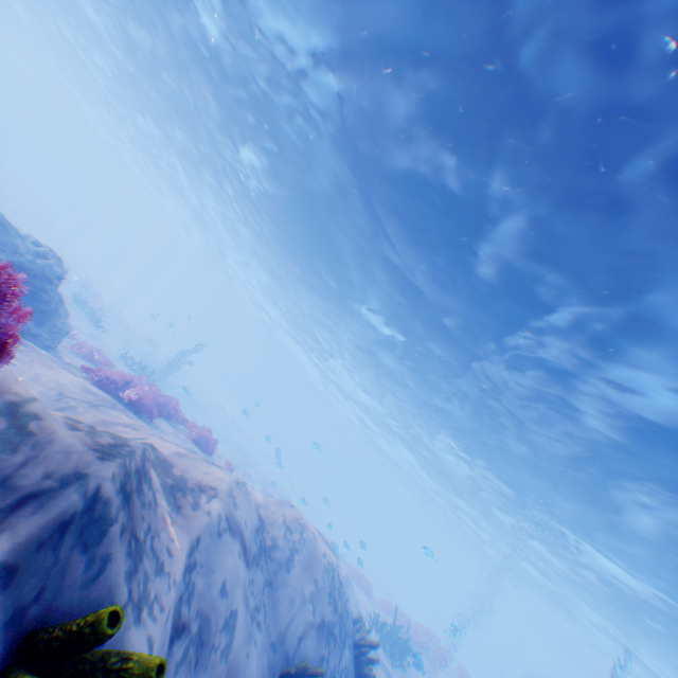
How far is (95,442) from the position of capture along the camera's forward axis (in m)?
2.52

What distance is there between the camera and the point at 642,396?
33.6ft

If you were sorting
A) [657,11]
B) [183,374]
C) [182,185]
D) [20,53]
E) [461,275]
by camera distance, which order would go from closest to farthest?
[657,11]
[461,275]
[182,185]
[183,374]
[20,53]

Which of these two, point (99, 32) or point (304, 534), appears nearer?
point (304, 534)

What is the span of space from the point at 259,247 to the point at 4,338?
28.3m

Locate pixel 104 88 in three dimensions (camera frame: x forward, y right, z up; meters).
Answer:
(32.25, -22.32, 23.83)

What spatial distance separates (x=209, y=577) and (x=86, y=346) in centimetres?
1363

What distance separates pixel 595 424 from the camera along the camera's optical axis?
1253 centimetres

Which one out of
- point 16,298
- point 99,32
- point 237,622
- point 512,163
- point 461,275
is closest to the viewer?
point 16,298

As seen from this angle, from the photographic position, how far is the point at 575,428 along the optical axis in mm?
13562

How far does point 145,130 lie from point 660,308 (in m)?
39.2

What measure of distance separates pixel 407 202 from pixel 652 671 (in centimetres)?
3961

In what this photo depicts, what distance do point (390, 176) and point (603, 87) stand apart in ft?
21.4

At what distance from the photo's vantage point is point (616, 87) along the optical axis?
245 inches

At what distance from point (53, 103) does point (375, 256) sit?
8878 centimetres

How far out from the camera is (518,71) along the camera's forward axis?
282 inches

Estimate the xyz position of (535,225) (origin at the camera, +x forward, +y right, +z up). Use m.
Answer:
(9.16, 5.31, 3.08)

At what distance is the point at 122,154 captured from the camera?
48.0 m

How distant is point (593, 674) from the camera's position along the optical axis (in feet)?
142

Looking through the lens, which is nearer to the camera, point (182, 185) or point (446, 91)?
point (446, 91)

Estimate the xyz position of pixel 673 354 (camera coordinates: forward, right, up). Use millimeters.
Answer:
(8695, 8573, -394)

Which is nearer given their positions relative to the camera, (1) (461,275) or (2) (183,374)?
(1) (461,275)

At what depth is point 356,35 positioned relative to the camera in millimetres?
9383
